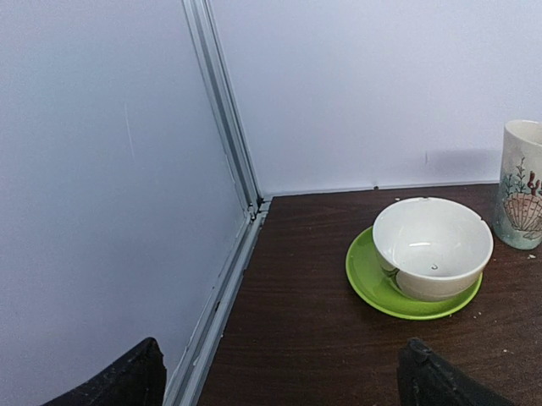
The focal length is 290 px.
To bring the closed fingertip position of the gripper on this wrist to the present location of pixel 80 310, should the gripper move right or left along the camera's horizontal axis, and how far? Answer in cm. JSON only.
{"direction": "left", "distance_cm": 15.5}

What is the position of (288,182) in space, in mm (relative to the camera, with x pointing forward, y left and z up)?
(509, -18, 52)

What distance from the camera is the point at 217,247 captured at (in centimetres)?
41.3

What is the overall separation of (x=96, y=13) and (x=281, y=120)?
1.053 feet

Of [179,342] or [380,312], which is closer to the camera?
[380,312]

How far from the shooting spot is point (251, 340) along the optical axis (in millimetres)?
261

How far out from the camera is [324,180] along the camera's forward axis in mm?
494

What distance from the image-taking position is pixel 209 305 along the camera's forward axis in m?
0.359

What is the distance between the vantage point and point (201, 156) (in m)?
0.389

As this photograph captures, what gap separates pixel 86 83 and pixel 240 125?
29.3 cm

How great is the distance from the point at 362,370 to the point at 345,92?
37.5 centimetres

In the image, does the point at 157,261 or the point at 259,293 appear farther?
the point at 259,293

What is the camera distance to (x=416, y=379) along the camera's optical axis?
0.077 metres

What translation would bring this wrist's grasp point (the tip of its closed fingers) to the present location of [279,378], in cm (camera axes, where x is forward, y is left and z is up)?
(12.7, 0.0, -9.3)

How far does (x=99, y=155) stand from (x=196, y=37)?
0.267 m

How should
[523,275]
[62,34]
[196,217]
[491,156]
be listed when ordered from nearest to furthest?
[62,34] → [523,275] → [196,217] → [491,156]

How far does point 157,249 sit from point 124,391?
0.235 meters

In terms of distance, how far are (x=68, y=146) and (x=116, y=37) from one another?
0.130 metres

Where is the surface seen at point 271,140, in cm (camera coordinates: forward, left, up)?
(47.3, 1.1, 11.9)

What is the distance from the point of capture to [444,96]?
14.54 inches

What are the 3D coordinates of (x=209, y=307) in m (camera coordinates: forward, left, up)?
(0.356, 0.091, -0.127)

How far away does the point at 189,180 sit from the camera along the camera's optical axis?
35.7cm

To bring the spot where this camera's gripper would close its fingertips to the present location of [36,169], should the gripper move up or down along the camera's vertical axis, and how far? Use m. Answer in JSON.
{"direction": "up", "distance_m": 0.082}

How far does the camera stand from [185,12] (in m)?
0.339

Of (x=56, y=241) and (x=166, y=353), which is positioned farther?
(x=166, y=353)

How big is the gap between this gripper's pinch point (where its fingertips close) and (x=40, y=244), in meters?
0.178

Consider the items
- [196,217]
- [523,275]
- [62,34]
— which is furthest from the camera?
[196,217]
